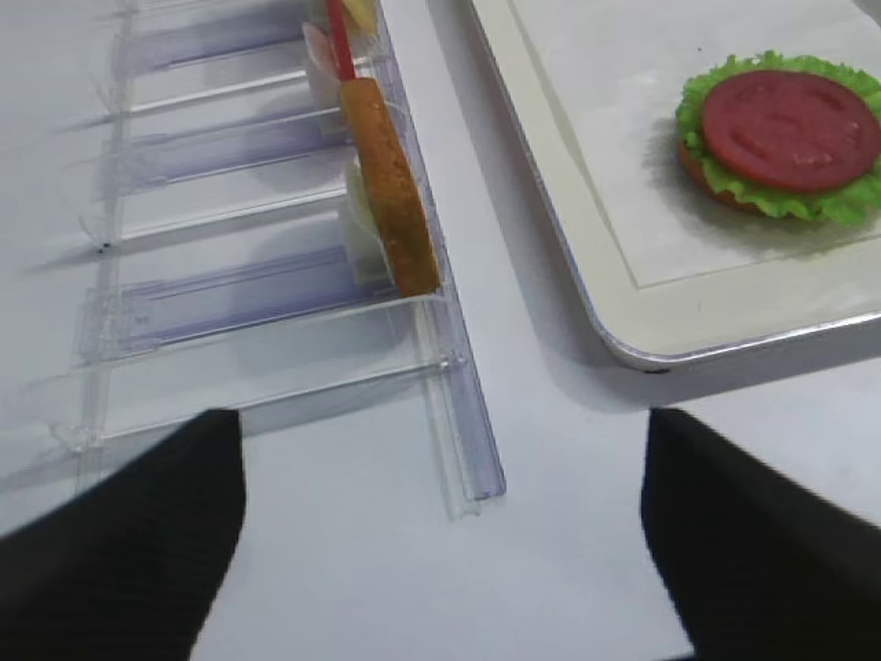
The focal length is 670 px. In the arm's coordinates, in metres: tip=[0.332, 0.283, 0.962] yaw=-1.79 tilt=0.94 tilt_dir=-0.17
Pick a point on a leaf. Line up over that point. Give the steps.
Leaf: at (693, 108)
Where the gripper would land: (469, 599)
Gap right in the picture: about 0.125 m
Gap up in the picture: about 0.233 m
Picture right, in the arm's axes = (cos(yaw), sin(yaw)) = (cos(-1.79), sin(-1.79)) = (-0.217, -0.976)
Picture up, in the arm's axes = (-sin(yaw), cos(yaw)) = (0.976, -0.217)
Move = gap right * picture right + gap up * picture up = 0.125 * (-0.217, -0.976) + 0.233 * (0.976, -0.217) = (0.200, -0.173) m
Goal = tip + move = (0.332, 0.283) + (0.200, -0.173) = (0.532, 0.110) m
Distance to move = sqrt(0.200^2 + (-0.173)^2) = 0.264 m
Lined up already (within 0.02 m)? 0.264 >= 0.02, so no
